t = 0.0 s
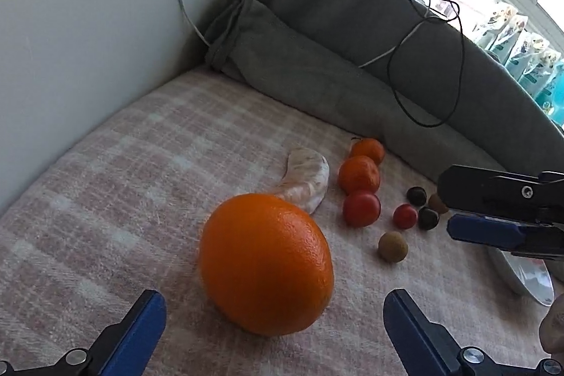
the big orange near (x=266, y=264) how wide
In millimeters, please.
63
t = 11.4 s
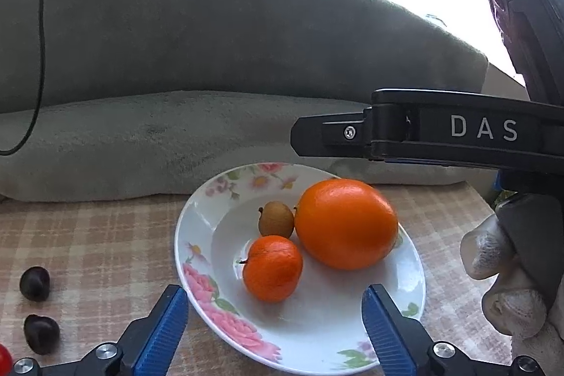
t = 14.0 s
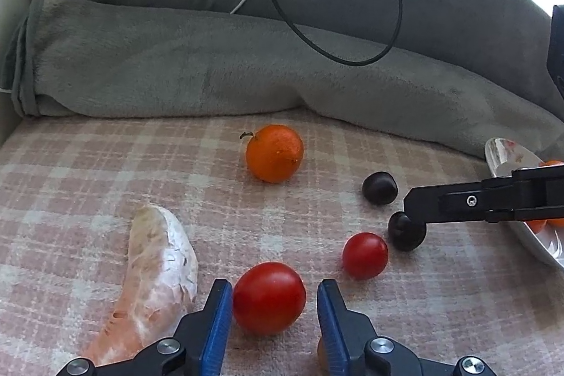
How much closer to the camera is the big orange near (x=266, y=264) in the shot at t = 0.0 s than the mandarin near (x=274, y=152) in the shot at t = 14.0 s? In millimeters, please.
48
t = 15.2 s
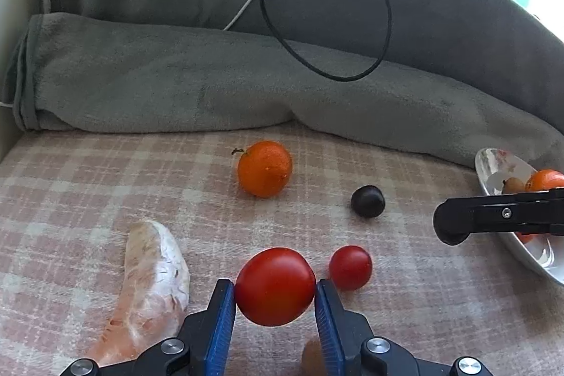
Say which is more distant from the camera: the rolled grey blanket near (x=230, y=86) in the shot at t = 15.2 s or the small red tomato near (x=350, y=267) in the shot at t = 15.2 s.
rolled grey blanket
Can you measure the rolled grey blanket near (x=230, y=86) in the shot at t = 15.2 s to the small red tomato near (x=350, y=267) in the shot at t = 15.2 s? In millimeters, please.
160
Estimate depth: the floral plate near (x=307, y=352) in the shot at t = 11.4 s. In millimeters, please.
158
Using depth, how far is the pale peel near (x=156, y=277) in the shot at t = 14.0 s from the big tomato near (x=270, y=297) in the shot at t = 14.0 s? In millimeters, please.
47
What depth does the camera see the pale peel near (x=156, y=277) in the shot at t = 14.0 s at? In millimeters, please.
116
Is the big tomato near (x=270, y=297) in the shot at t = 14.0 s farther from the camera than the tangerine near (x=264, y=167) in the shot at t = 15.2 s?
No
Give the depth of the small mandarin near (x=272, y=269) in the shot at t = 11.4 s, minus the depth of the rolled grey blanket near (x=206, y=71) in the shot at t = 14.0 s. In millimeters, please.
-36
